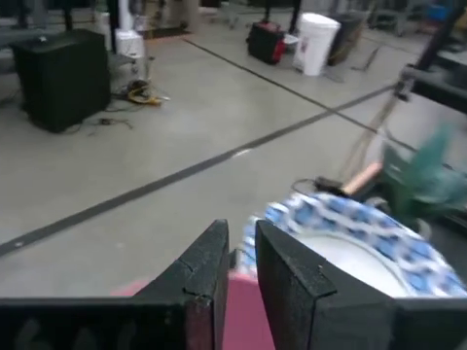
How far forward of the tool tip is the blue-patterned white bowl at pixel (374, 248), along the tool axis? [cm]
17.0
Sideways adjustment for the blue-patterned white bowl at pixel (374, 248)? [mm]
right by 147
